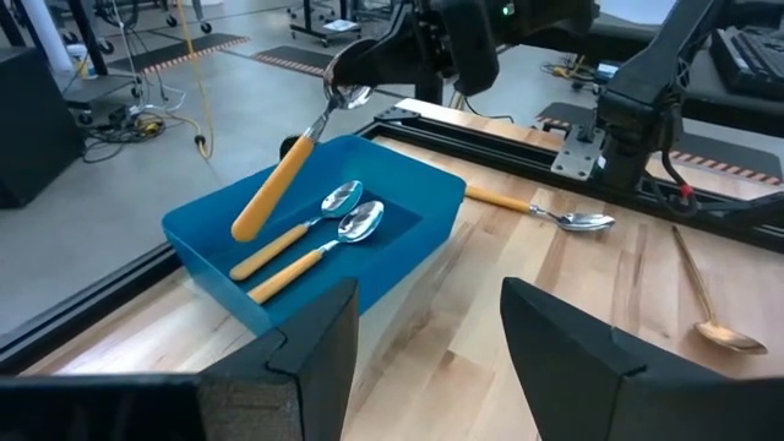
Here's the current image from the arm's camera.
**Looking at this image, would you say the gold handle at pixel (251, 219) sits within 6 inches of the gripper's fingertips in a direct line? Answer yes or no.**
no

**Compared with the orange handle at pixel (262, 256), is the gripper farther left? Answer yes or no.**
no

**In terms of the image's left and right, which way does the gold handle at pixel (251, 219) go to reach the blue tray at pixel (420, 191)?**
right

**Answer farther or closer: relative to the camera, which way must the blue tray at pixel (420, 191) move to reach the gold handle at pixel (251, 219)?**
closer

